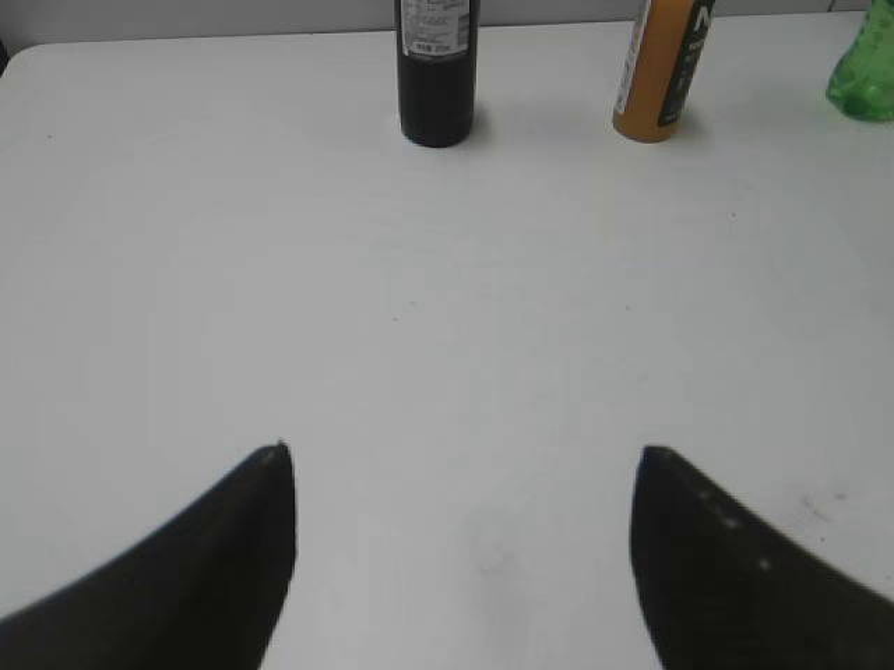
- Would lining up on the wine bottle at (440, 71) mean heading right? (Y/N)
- N
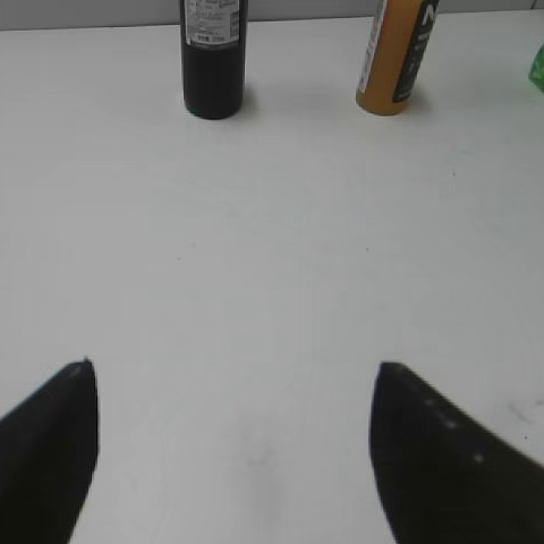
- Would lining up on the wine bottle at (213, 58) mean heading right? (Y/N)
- N
